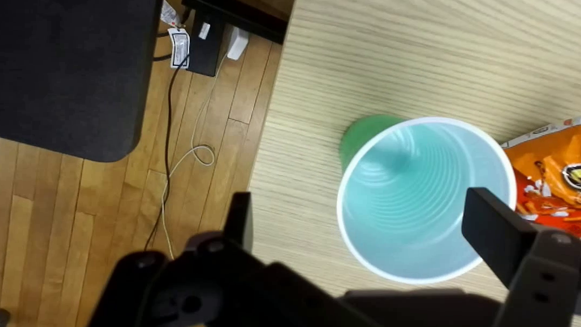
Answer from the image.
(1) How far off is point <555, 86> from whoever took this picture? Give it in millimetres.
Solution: About 313 millimetres.
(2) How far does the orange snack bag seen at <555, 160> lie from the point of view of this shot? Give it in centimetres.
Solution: About 27.5 centimetres.
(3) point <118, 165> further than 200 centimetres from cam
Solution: No.
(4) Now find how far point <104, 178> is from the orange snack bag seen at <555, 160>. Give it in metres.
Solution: About 1.117 metres.
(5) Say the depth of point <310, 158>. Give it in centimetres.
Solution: About 32.6 centimetres.
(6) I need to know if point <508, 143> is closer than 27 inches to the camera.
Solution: Yes.
